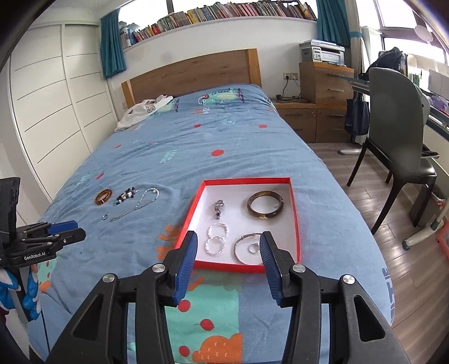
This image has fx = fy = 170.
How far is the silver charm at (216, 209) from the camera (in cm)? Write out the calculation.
Real span: about 4.5 cm
Edges: (214, 218), (220, 199)
Span in the image = sqrt((220 - 214)^2 + (218 - 199)^2) = 20 px
Depth = focal length * real span / span in the image = 170 * 4.5 / 20 = 38.2 cm
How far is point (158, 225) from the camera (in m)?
0.361
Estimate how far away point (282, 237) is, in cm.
29.7
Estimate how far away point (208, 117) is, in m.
0.994
